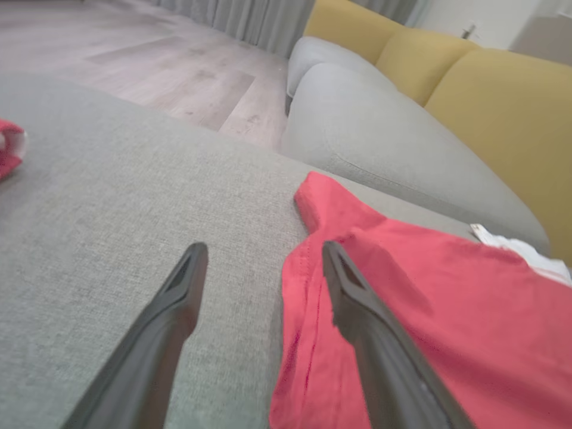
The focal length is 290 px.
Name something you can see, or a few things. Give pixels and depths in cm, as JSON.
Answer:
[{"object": "wooden floor", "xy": [168, 72], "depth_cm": 153.0}]

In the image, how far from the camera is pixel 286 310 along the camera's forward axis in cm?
14.9

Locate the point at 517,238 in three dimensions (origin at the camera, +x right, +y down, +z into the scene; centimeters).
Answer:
(45.1, 4.6, 58.7)

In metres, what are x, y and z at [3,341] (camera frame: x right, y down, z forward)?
(-0.113, 0.050, 0.102)

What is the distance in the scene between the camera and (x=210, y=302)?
0.489 ft

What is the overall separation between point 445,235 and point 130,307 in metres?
0.279

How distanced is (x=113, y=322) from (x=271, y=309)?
0.258 feet

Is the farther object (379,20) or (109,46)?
(379,20)

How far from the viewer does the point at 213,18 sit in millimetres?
3058

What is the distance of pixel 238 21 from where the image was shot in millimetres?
3062

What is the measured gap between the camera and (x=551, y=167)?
0.745 m

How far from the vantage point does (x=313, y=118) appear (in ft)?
2.428

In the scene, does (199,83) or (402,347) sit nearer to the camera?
(402,347)

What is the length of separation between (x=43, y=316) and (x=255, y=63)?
2.679 metres

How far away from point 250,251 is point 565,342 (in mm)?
252

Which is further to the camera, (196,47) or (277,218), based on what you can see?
(196,47)

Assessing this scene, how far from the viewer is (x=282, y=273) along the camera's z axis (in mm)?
180

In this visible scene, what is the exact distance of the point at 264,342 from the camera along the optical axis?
5.63 inches
